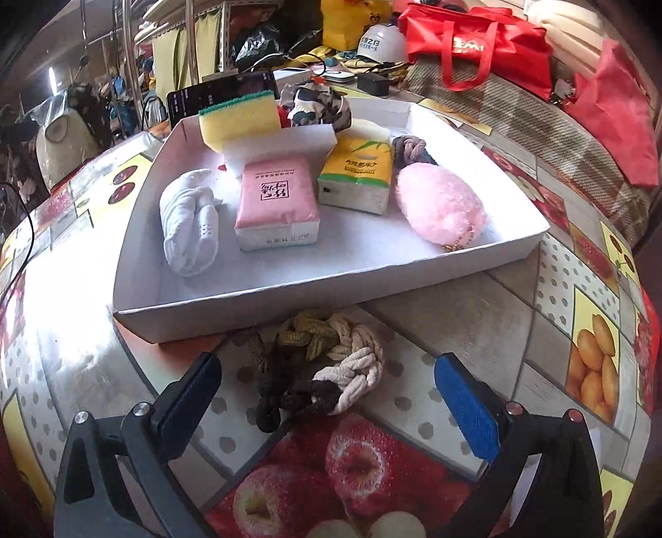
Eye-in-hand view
What's the depth of pixel (233, 275) in this frame?
Options: 0.074 m | 0.038 m | 0.142 m
0.142 m
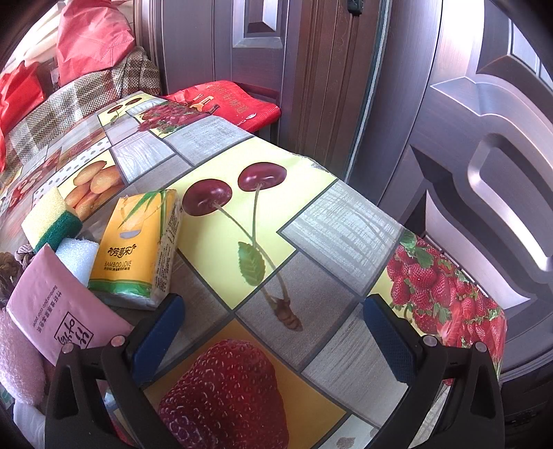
What's the depth of pixel (276, 224) in this frame?
Options: 0.420 m | 0.238 m | 0.076 m | 0.134 m
0.134 m
